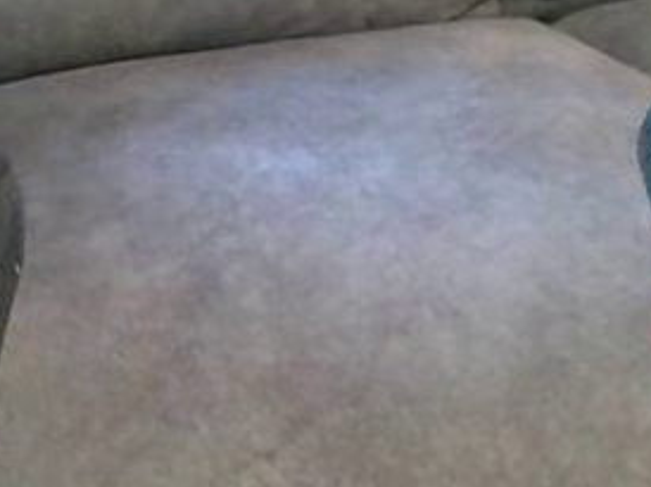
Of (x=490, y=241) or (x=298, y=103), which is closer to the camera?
(x=490, y=241)

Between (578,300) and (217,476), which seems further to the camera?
(578,300)

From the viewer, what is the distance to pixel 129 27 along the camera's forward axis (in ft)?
1.992

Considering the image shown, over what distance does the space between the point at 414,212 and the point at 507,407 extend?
0.107 meters

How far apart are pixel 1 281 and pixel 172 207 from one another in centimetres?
31.6

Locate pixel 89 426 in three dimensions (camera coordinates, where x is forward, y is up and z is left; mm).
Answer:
(303, -58, 76)

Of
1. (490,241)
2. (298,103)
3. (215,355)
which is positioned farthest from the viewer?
(298,103)

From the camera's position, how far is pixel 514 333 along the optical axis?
1.085 ft

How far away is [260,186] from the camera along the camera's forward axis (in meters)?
0.413

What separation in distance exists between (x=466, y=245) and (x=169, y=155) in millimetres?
157

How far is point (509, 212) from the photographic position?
0.389 m

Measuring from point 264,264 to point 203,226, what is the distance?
0.040 m

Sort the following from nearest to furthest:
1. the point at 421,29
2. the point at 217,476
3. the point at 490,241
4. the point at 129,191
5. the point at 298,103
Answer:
the point at 217,476, the point at 490,241, the point at 129,191, the point at 298,103, the point at 421,29

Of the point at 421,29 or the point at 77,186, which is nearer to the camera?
the point at 77,186

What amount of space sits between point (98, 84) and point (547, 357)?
346mm

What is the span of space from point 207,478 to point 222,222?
12.9cm

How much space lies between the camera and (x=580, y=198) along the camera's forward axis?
399 millimetres

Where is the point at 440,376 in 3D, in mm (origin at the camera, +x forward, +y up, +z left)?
(316, -42, -36)

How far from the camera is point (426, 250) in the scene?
1.201 ft

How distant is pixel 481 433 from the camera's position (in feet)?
0.983

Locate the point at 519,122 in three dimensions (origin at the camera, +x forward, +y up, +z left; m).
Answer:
(0.465, 0.059, -0.091)

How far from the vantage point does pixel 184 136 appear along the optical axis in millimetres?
470

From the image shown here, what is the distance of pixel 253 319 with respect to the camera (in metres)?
0.337
